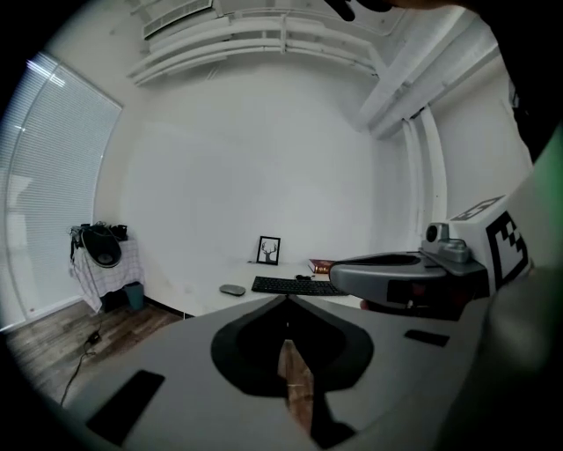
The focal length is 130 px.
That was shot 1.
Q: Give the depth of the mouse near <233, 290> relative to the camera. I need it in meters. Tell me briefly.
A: I'd say 0.469 m.
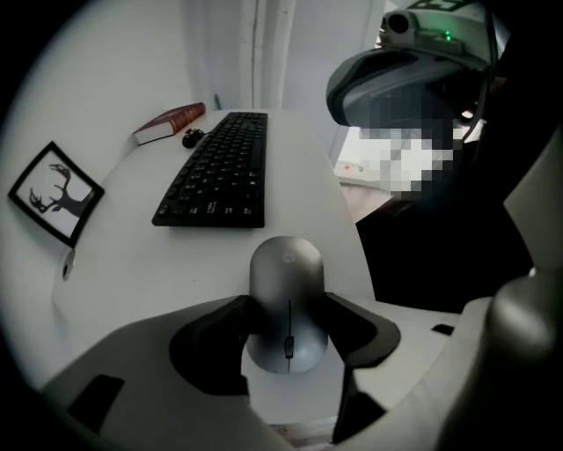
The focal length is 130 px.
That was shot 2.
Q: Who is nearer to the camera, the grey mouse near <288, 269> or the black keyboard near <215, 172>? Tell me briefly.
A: Going with the grey mouse.
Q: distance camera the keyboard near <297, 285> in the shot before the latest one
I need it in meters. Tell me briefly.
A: Looks like 0.566 m.
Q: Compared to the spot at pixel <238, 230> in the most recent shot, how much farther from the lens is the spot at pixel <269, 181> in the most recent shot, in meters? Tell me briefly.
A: The spot at pixel <269, 181> in the most recent shot is farther by 0.048 m.
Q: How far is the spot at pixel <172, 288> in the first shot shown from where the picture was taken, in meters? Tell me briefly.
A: Close to 0.980 m.
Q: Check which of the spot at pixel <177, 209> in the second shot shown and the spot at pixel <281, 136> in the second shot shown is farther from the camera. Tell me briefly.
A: Looks like the spot at pixel <281, 136> in the second shot shown.
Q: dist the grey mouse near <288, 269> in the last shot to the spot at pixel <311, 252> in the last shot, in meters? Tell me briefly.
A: About 0.025 m apart.
